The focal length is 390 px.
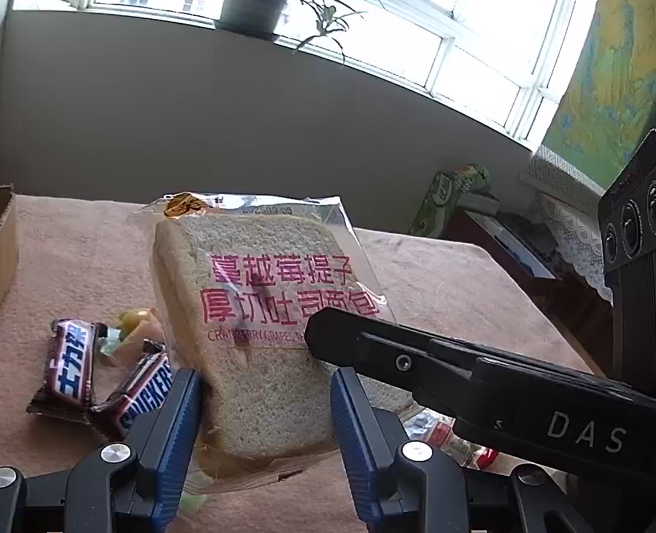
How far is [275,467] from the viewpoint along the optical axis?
104mm

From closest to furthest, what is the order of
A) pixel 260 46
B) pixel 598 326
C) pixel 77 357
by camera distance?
pixel 77 357 → pixel 260 46 → pixel 598 326

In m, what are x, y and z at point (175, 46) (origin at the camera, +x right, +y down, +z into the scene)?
(-0.276, -0.426, 0.627)

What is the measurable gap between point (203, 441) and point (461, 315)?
368 millimetres

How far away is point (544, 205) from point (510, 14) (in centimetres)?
121.5

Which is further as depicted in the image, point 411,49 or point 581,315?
point 411,49

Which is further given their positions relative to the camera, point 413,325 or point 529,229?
point 529,229

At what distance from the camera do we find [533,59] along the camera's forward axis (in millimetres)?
1851

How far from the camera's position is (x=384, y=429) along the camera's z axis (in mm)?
87

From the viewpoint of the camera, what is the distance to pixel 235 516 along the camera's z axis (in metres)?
0.16

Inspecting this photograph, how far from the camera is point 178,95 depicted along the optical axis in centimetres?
68.4

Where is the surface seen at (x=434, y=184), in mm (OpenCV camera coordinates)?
(307, -231, 1072)

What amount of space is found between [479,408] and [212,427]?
2.78 inches

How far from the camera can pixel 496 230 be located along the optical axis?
1008 mm

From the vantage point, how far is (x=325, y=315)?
126mm

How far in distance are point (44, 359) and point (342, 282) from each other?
0.18 m

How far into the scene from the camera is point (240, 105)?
2.464 feet

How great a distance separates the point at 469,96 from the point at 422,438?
6.722 feet

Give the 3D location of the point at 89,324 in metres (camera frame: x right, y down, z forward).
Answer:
(-0.142, 0.035, 0.203)

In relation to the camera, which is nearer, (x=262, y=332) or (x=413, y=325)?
(x=262, y=332)

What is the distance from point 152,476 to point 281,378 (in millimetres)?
55

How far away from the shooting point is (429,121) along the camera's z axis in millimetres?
962

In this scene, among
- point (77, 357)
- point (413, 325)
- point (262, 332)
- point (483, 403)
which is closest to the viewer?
point (483, 403)
